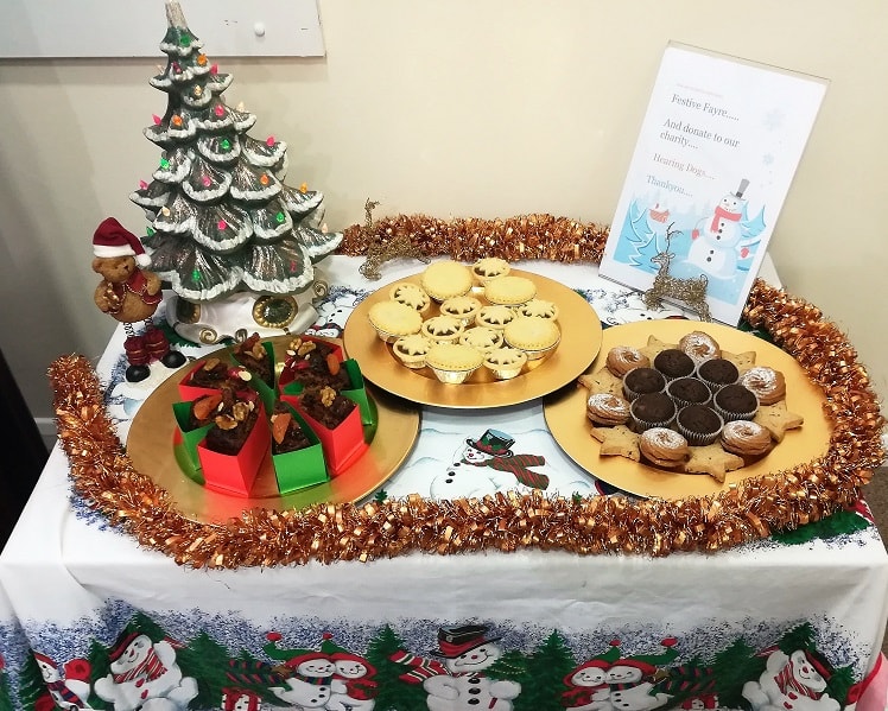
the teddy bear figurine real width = 0.08 m.
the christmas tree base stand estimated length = 0.21 m.
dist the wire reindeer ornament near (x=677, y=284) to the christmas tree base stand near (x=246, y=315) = 0.58 m.
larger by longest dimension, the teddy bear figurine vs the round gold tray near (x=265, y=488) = The round gold tray.
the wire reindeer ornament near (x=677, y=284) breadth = 0.09 m.
